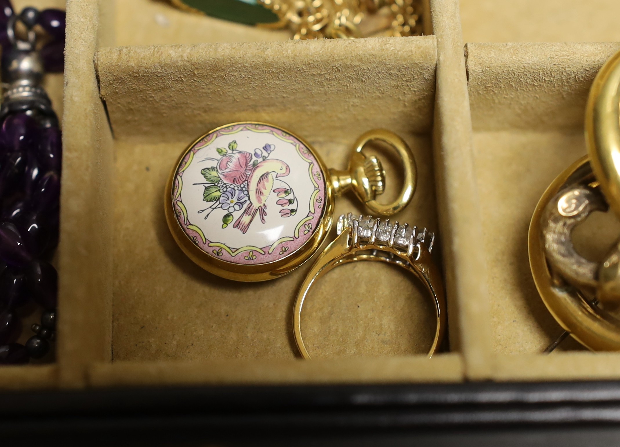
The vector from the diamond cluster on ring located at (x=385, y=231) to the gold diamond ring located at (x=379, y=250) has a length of four millimetres.
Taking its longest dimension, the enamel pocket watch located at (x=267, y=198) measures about thirty-six millimetres.
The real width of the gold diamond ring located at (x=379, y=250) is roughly twenty-two millimetres.
